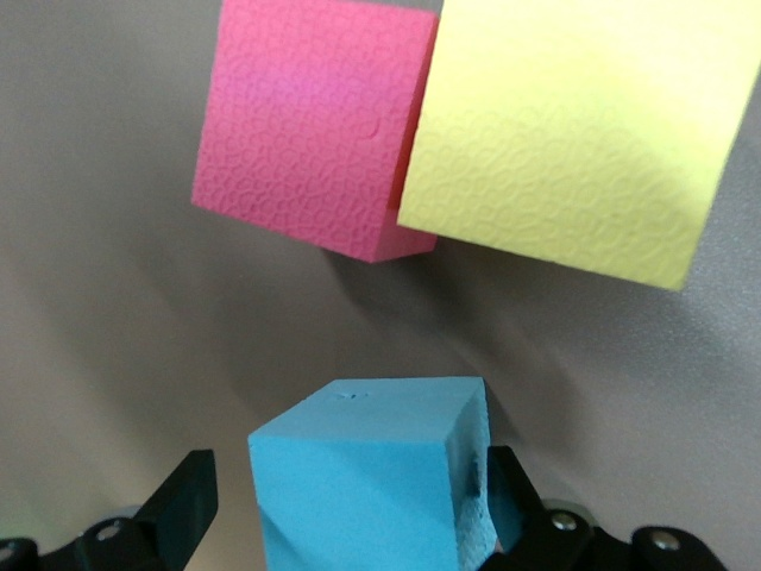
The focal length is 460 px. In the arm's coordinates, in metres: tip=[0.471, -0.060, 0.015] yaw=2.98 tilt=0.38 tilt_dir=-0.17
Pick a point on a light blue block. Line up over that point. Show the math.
Light blue block: pixel (357, 477)
Spot straight below the gripper: (353, 454)
Offset right in the image ~ 0.019 m
Offset up in the image ~ 0.015 m, ignoring height (the point only appears below the landing spot because of the viewpoint)
Image right, in the arm's axes = (cos(yaw), sin(yaw)) = (cos(2.98), sin(2.98)) = (-0.987, 0.161)
Image up, in the arm's axes = (-sin(yaw), cos(yaw)) = (-0.161, -0.987)
Move = offset right * image right + offset up * image up = 0.019 * (-0.987, 0.161) + 0.015 * (-0.161, -0.987) = (-0.021, -0.012) m
New position = tip + move = (0.471, -0.060) + (-0.021, -0.012) = (0.450, -0.072) m
Distance to move = sqrt((-0.021)**2 + (-0.012)**2) = 0.024 m
Lined up to begin with (within 0.02 m)? 0.024 >= 0.02, so no
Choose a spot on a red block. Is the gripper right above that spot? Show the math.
Red block: pixel (309, 131)
Spot straight below the gripper: (353, 454)
Offset right in the image ~ 0.007 m, ignoring height (the point only appears left of the landing spot because of the viewpoint)
Offset up in the image ~ 0.104 m
Image right, in the arm's axes = (cos(yaw), sin(yaw)) = (cos(2.98), sin(2.98)) = (-0.987, 0.161)
Image up, in the arm's axes = (-sin(yaw), cos(yaw)) = (-0.161, -0.987)
Move = offset right * image right + offset up * image up = 0.007 * (-0.987, 0.161) + 0.104 * (-0.161, -0.987) = (-0.024, -0.102) m
New position = tip + move = (0.471, -0.060) + (-0.024, -0.102) = (0.447, -0.162) m
Distance to move = sqrt((-0.024)**2 + (-0.102)**2) = 0.105 m
Lined up (within 0.02 m)? 0.105 >= 0.02, so no
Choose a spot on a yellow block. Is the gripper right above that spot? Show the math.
Yellow block: pixel (571, 131)
Spot straight below the gripper: (353, 454)
Offset right in the image ~ 0.068 m
Offset up in the image ~ 0.098 m
Image right, in the arm's axes = (cos(yaw), sin(yaw)) = (cos(2.98), sin(2.98)) = (-0.987, 0.161)
Image up, in the arm's axes = (-sin(yaw), cos(yaw)) = (-0.161, -0.987)
Move = offset right * image right + offset up * image up = 0.068 * (-0.987, 0.161) + 0.098 * (-0.161, -0.987) = (-0.083, -0.086) m
New position = tip + move = (0.471, -0.060) + (-0.083, -0.086) = (0.388, -0.146) m
Distance to move = sqrt((-0.083)**2 + (-0.086)**2) = 0.120 m
Lined up (within 0.02 m)? 0.120 >= 0.02, so no
